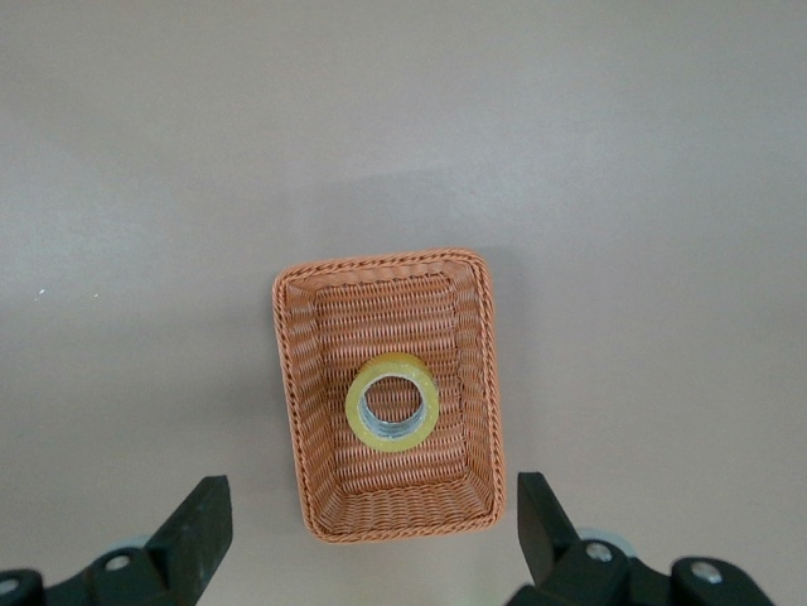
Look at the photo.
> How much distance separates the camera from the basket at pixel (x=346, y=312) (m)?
The depth is 0.606 m.
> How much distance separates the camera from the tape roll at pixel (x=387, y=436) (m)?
The depth is 0.581 m.
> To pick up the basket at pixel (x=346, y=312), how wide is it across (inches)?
9.6 in
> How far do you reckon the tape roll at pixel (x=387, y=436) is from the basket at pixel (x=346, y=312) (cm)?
I get 15.8 cm.
